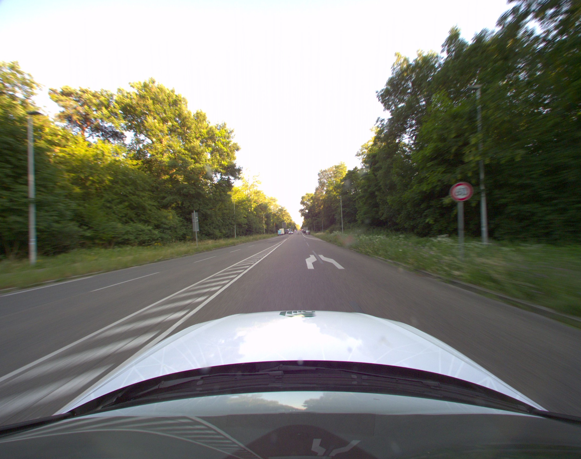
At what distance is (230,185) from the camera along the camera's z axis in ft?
109

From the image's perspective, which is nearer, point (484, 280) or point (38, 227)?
point (484, 280)

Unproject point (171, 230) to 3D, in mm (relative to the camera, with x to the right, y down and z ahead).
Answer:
(-14158, 200, 25000)

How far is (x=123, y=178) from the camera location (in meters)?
22.0

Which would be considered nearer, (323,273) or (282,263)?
(323,273)

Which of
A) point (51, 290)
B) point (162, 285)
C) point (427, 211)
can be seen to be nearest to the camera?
point (162, 285)

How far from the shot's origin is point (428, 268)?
765cm

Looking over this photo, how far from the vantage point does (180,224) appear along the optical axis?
29157 mm

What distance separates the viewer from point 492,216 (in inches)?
515

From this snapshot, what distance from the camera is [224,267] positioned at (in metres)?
9.99

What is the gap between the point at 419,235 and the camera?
19.5 meters

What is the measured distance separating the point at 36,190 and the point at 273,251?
47.3ft

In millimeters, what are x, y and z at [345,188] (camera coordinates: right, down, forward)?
(11958, -9161, 51356)

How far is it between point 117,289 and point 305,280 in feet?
19.3

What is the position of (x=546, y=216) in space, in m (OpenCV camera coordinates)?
(10.15, -0.47, 8.75)

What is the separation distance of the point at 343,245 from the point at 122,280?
16.8m

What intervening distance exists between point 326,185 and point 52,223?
64367 millimetres

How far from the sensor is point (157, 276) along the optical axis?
8.70 meters

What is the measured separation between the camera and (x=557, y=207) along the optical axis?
8937mm

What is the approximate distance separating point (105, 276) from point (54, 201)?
31.1 ft

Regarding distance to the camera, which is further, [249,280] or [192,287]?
[249,280]

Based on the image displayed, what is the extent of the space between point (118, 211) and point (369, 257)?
2524 centimetres

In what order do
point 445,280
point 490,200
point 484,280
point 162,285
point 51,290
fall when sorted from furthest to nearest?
point 490,200 > point 51,290 > point 162,285 > point 445,280 > point 484,280
